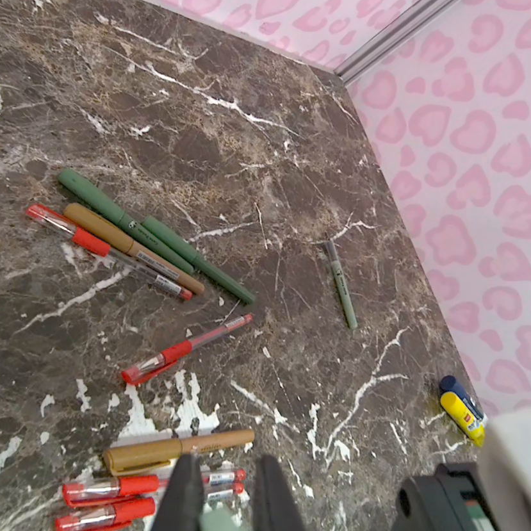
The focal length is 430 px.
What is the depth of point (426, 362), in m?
0.651
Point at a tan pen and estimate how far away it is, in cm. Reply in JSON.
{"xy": [76, 211], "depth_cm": 33.1}
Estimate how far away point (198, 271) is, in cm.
40.9
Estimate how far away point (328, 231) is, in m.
0.602
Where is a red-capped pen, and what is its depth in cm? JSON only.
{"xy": [148, 368], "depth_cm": 32.7}
